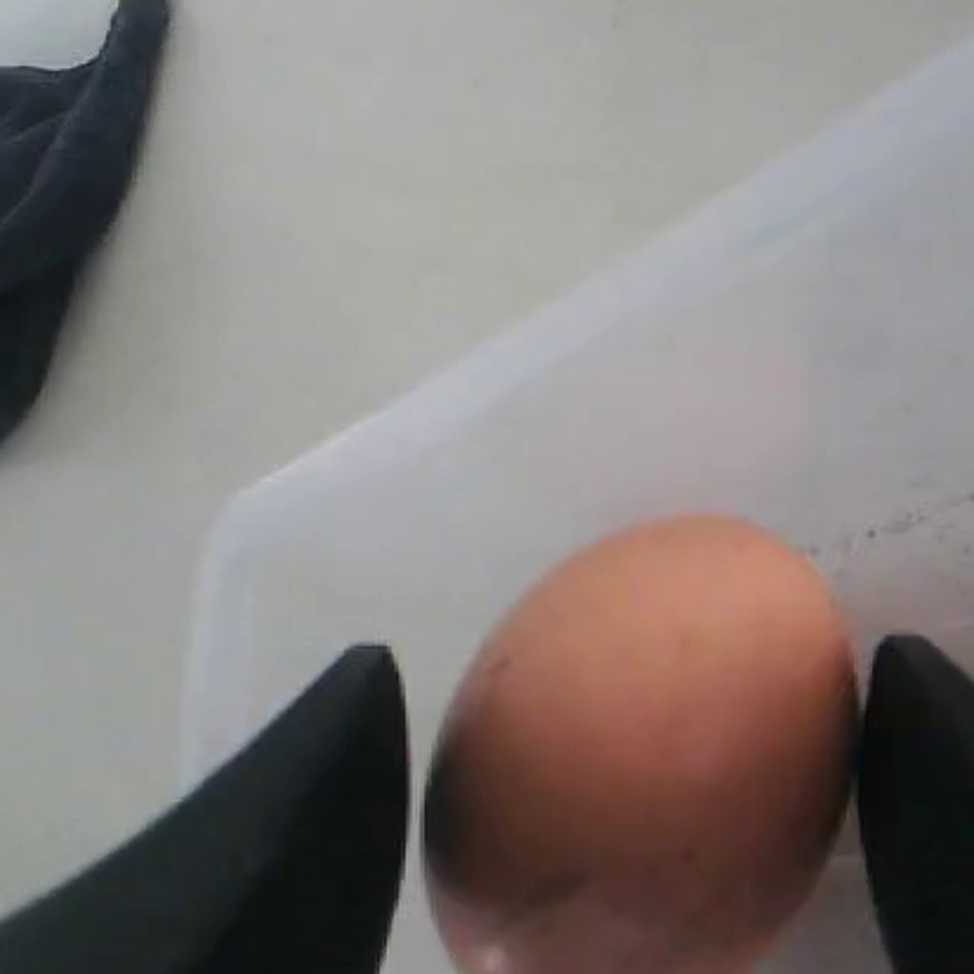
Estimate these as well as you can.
Operator: What is the distance that the fingertips are from the single brown egg at x=642, y=760? In inches, please. Tell me briefly.
Robot: 0.8 in, roughly.
Operator: How far is it, along the gripper's heading, from the fingertips to the crumpled dark cloth at x=1, y=229? In inches, please. Tell me briefly.
Robot: 12.0 in from the fingertips.
Operator: sideways offset the crumpled dark cloth at x=1, y=229 vs gripper
In inches, please. Tell me briefly.
Robot: About 8.5 in to the left, I think.
